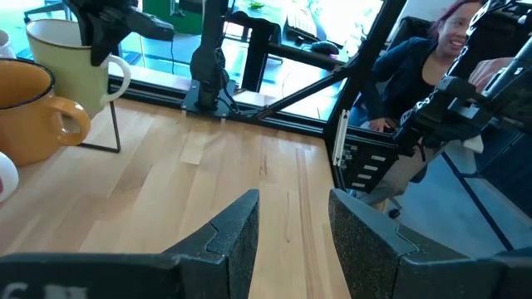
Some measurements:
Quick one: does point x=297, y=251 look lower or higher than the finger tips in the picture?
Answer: Point x=297, y=251 is lower in the picture.
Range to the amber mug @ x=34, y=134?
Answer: Estimated at 0.328 m.
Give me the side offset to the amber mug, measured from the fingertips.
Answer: Best guess: 0.300 m left.
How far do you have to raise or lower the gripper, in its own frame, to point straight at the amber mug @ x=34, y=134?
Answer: Go 0.036 m down.
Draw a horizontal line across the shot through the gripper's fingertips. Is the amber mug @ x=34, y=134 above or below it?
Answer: The amber mug @ x=34, y=134 appears above the gripper's fingertips in the shot.
